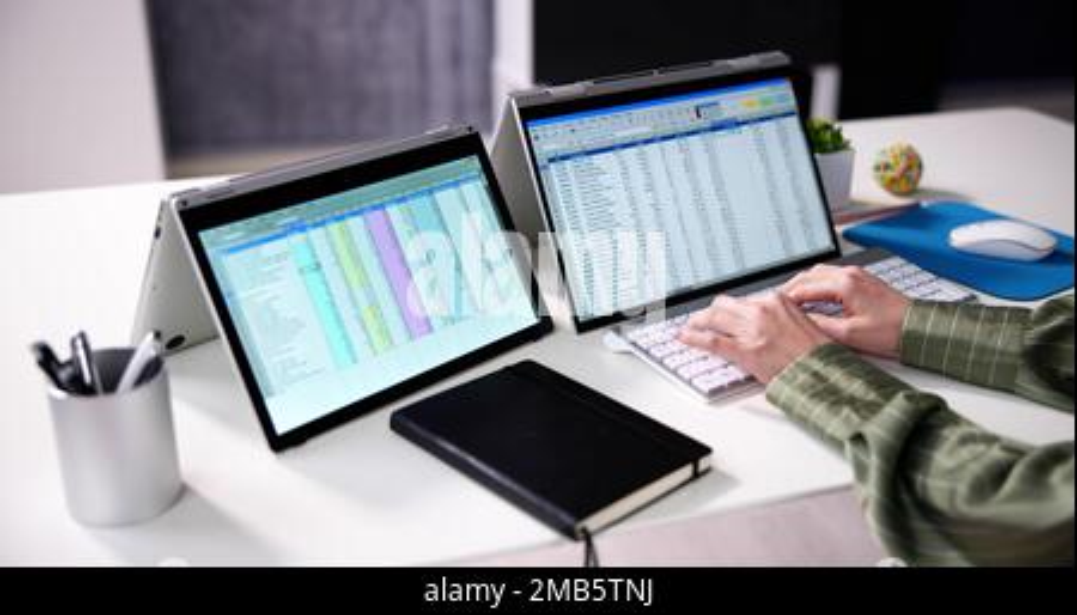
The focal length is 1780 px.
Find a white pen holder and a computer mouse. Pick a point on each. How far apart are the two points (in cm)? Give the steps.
White pen holder: at (118, 446), depth ~ 104.6 cm
Computer mouse: at (1004, 240), depth ~ 142.8 cm
Gap across the image ~ 63.6 cm
Depth gap = 142.8 - 104.6 = 38.2 cm
Distance = sqrt(gap across the image**2 + depth gap**2) = sqrt(63.6**2 + 38.2**2) = 74.2 cm
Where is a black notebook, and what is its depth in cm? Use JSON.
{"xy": [554, 446], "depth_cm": 112.4}
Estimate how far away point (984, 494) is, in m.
1.077
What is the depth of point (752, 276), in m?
1.363
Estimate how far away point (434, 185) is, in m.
1.239
